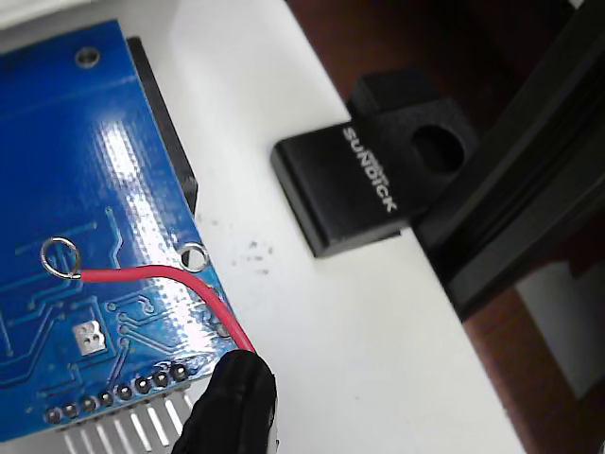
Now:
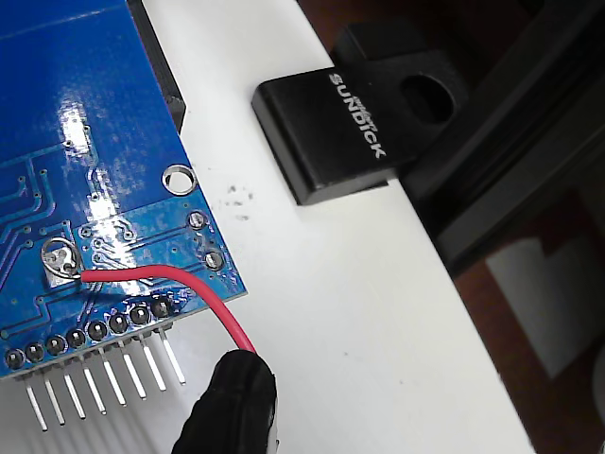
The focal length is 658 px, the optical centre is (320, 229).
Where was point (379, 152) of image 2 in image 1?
[390, 206]
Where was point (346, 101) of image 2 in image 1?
[359, 156]
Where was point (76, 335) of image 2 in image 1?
[105, 396]
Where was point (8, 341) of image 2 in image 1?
[48, 401]
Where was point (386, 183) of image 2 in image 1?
[399, 234]
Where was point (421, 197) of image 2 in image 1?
[433, 245]
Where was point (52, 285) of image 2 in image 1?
[83, 353]
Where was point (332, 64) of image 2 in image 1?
[348, 116]
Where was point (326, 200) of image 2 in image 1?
[341, 252]
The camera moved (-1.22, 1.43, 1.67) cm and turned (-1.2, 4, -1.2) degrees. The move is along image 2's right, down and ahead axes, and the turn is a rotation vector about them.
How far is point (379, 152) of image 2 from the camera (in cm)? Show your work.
Match in image 1: (390, 206)
Lens distortion: small
Corrected for the turn = (390, 206) rotated by (1.2, -4, 1.2) degrees = (344, 193)
Parallax in y = 193 - 152 = 41 px
Pixels from centre = 193 - 229 = -36 px
Depth = (focal length * move down - pixels from centre * move ahead) / parallax = (658 * 1.43 - (-36) * 1.67) / 41 = (940.94 - (-60.12)) / 41 = 1001.06 / 41 = 24.4 cm
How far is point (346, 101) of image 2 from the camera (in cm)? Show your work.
Match in image 1: (359, 156)
Lens distortion: small
Corrected for the turn = (359, 156) rotated by (1.2, -4, 1.2) degrees = (315, 143)
Parallax in y = 143 - 101 = 42 px
Pixels from centre = 143 - 229 = -86 px
Depth = (focal length * move down - pixels from centre * move ahead) / parallax = (658 * 1.43 - (-86) * 1.67) / 42 = (940.94 - (-143.62)) / 42 = 1084.56 / 42 = 25.8 cm
